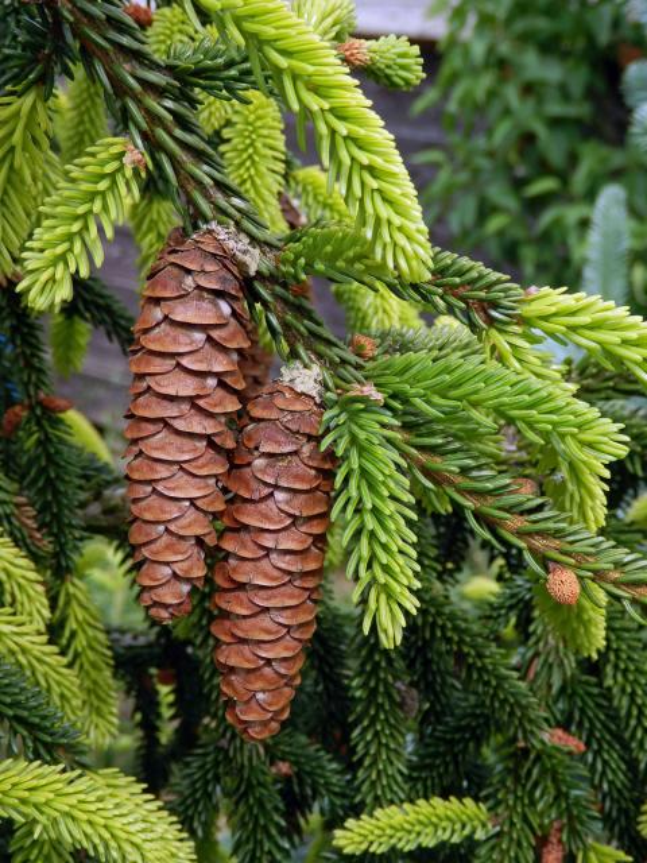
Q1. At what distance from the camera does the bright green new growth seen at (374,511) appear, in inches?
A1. The range from the camera to the bright green new growth seen at (374,511) is 13.1 in.

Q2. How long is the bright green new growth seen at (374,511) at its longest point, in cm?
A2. At its longest, the bright green new growth seen at (374,511) measures roughly 5.3 cm.

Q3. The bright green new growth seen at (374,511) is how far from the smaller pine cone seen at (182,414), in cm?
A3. The direct distance between the smaller pine cone seen at (182,414) and the bright green new growth seen at (374,511) works out to 4.6 cm.

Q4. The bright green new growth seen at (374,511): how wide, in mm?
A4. The real-world width of the bright green new growth seen at (374,511) is close to 17 mm.

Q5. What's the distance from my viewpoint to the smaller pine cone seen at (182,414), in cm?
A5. In this image, the depth of the smaller pine cone seen at (182,414) is roughly 33.7 cm.

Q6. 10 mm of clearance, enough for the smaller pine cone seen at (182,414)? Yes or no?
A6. No

